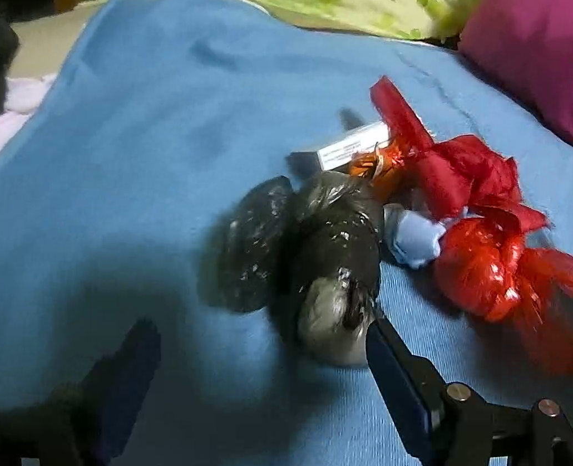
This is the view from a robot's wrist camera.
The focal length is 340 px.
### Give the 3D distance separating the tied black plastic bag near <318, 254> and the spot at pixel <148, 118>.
About 25 centimeters

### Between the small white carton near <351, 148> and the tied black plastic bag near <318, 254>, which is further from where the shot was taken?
The small white carton

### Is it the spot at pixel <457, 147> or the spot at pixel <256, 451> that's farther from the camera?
The spot at pixel <457, 147>

